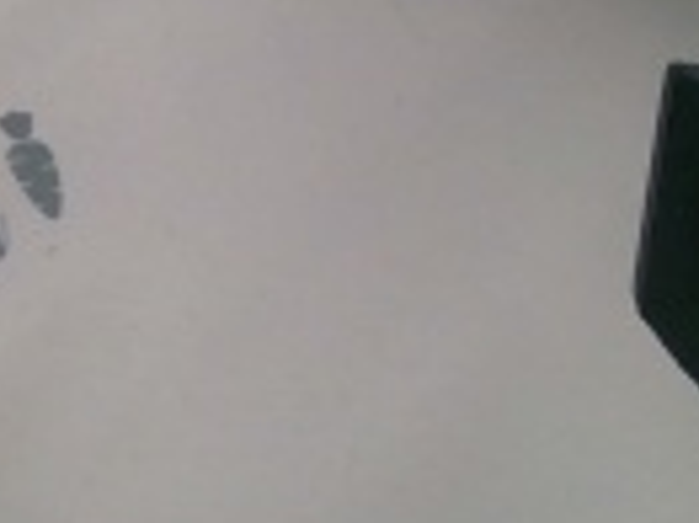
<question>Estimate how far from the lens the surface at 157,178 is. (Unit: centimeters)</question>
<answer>20.3 centimeters</answer>
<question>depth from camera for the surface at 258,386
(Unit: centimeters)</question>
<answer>19.9 centimeters</answer>
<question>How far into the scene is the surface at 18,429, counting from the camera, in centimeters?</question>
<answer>17.2 centimeters</answer>
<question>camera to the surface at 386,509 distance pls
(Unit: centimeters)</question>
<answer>20.2 centimeters</answer>
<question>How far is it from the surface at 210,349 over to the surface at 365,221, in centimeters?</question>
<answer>4.5 centimeters</answer>
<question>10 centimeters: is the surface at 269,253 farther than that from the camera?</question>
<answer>yes</answer>
